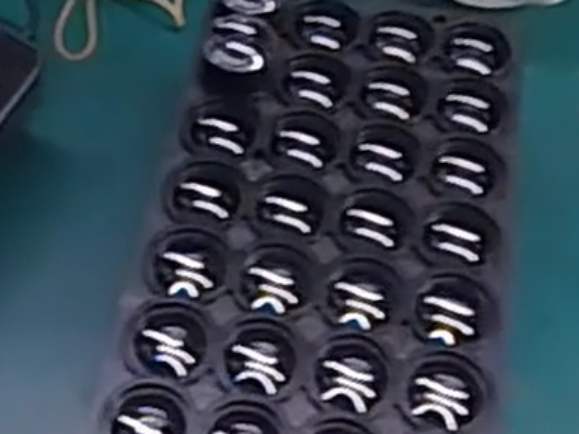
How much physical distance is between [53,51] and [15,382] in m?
0.12

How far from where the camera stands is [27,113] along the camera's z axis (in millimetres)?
413

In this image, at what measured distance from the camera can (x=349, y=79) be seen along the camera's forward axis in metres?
0.36

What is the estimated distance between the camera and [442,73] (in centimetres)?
36.5

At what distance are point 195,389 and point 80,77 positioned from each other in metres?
0.16

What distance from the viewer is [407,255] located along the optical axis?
32.9 centimetres

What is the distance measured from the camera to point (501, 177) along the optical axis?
13.68 inches

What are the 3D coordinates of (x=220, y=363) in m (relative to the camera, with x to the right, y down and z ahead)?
(-0.018, 0.037, 0.306)

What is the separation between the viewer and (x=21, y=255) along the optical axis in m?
0.39

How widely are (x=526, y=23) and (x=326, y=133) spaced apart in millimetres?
142

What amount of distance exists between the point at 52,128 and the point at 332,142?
11.7cm

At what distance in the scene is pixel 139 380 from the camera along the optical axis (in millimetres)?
299

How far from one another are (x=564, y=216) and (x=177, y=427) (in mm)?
182

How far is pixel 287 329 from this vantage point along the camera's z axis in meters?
0.31

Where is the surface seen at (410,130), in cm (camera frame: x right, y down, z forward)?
(3.6, -2.6, 35.2)

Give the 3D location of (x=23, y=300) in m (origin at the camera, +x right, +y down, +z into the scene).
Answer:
(-0.086, 0.027, 0.384)

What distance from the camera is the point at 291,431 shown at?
298 mm
